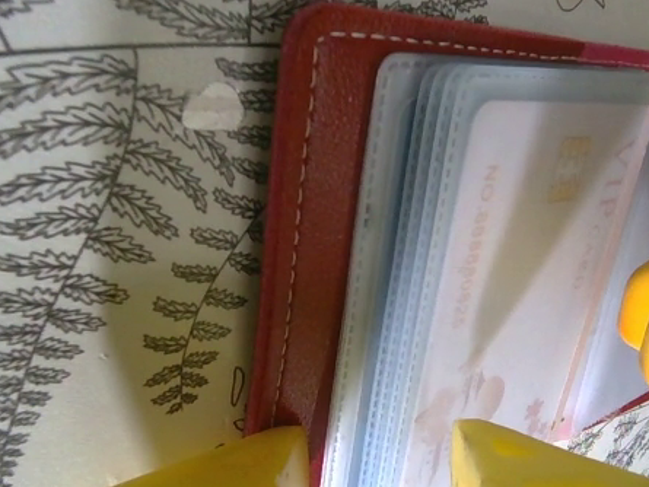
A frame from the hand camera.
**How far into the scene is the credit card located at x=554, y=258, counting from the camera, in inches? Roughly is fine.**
4 inches

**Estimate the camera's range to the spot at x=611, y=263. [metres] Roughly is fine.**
0.12 metres

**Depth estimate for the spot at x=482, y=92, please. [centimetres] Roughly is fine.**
8 centimetres

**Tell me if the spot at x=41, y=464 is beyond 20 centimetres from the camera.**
nope

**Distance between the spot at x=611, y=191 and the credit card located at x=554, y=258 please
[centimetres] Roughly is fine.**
2 centimetres

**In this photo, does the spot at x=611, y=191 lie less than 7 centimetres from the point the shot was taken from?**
nope

